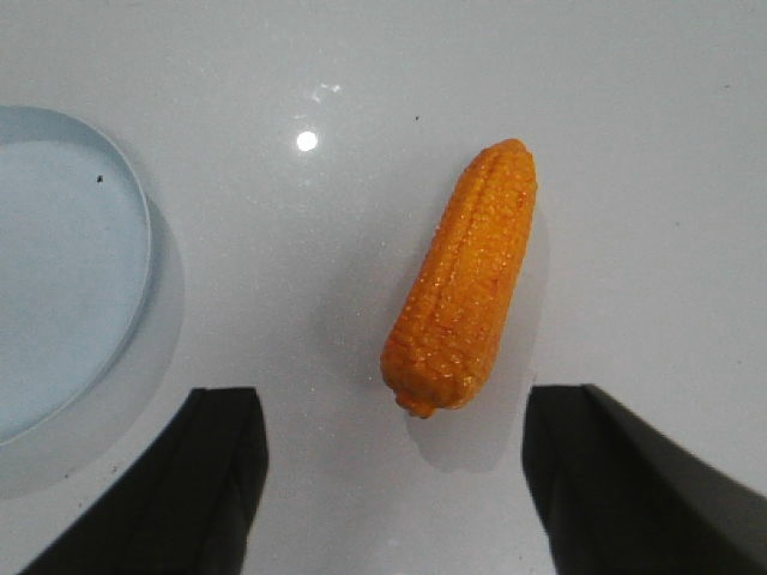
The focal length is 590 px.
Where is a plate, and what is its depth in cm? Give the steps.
Location: (76, 230)
Edges: (76, 120), (76, 397)
Size in pixels = 397 - 120 = 277 px
True size ≈ 15.0 cm
Distance from the camera = focal length · true size / size in pixels = 590 · 15.0 / 277 = 31.9 cm
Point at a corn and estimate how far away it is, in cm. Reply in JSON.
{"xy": [440, 350], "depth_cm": 23.9}
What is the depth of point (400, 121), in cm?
32.3
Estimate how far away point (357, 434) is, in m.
0.277
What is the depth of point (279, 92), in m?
0.334
